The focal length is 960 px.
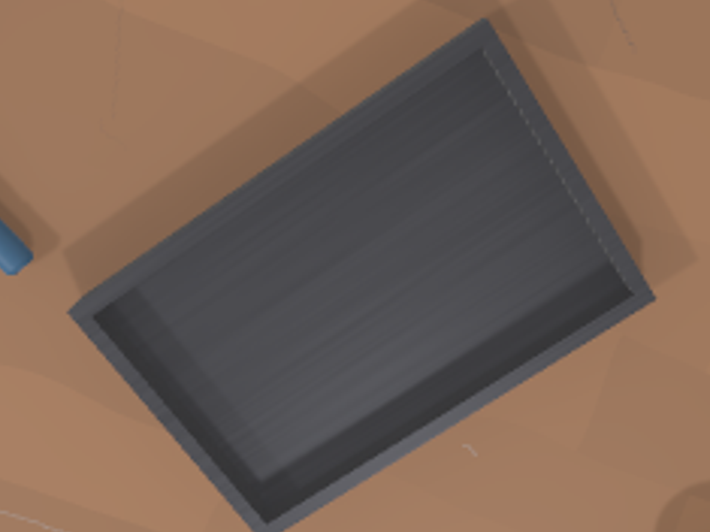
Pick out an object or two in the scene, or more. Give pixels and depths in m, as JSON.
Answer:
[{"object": "tray", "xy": [370, 288], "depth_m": 0.207}]

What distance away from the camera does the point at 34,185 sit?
0.205 metres

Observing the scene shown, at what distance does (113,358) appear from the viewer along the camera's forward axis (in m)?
0.204

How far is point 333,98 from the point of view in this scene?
200 millimetres

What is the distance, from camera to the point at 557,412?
0.713 feet

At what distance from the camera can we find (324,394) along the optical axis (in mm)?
214

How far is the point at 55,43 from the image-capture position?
198 millimetres

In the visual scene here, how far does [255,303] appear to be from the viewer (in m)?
0.208

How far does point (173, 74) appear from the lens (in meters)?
0.199
